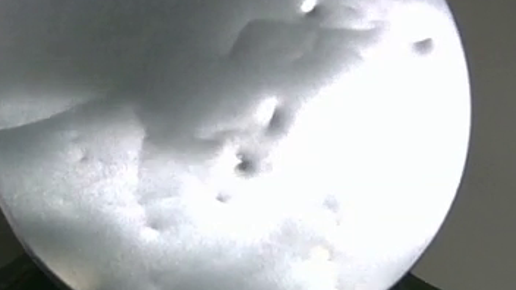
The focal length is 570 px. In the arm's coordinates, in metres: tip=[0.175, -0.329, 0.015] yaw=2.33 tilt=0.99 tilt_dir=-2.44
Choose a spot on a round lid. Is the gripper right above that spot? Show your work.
Round lid: pixel (225, 97)
Going straight down, the gripper lands at: (201, 251)
Offset right in the image ≈ 0.000 m
Offset up in the image ≈ 0.025 m
Image right, in the arm's axes = (cos(yaw), sin(yaw)) = (cos(2.33), sin(2.33)) = (-0.688, 0.725)
Image up, in the arm's axes = (-sin(yaw), cos(yaw)) = (-0.725, -0.688)
Move = offset right × image right + offset up × image up = 0.000 × (-0.688, 0.725) + 0.025 × (-0.725, -0.688) = (-0.018, -0.017) m
New position = tip + move = (0.175, -0.329) + (-0.018, -0.017) = (0.157, -0.346) m
Distance to move = √((-0.018)² + (-0.017)²) = 0.025 m
Lined up (within 0.02 m)? 0.025 ≥ 0.02, so no
